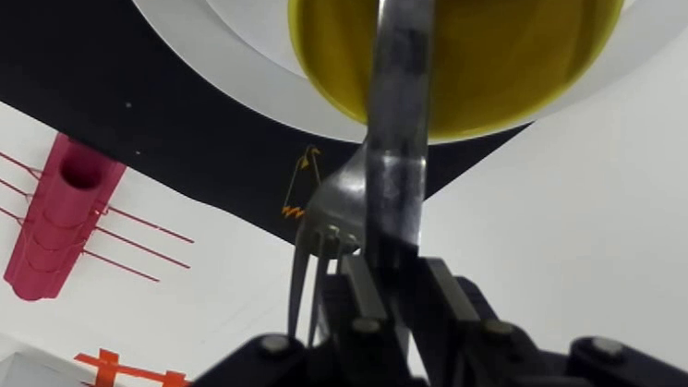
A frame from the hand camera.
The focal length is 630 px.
distance camera the long silver metal knife located at (400,94)
15.6 cm
Which one is farther, camera-wise: the surface at (498,30) or the surface at (17,0)?
the surface at (17,0)
The long silver metal knife located at (400,94) is how far from the surface at (549,19)?
6.9 cm
Please compute the straight-line distance between the surface at (330,296) and the surface at (408,251).
3.1 cm
From the camera, how far is the surface at (49,183)?
36.9 cm
